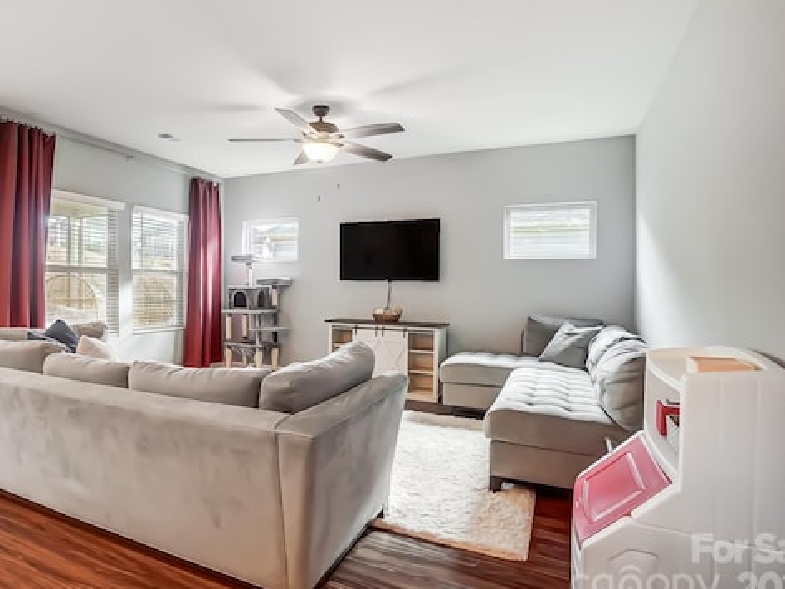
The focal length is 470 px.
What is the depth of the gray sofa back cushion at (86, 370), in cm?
217.7
